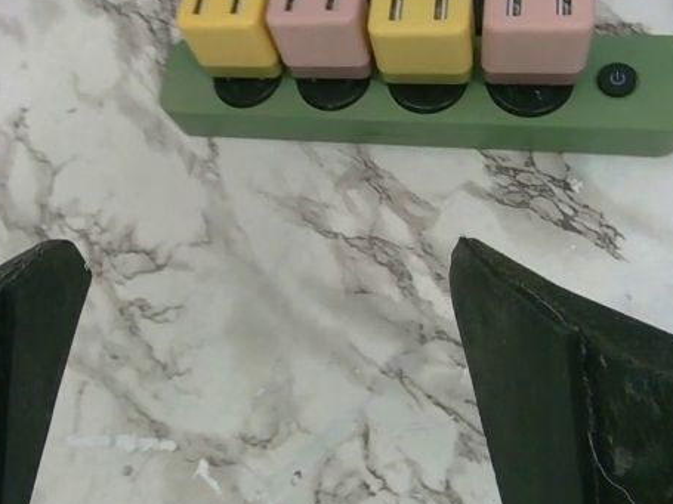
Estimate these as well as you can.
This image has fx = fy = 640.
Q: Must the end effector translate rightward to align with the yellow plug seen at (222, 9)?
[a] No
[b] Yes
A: a
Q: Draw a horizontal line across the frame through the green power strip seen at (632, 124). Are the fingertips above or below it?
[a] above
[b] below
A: b
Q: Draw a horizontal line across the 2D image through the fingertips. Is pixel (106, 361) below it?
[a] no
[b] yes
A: b
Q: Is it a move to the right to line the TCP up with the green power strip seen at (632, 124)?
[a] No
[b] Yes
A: b
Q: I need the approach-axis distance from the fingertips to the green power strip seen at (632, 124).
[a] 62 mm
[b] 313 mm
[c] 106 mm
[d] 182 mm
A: c
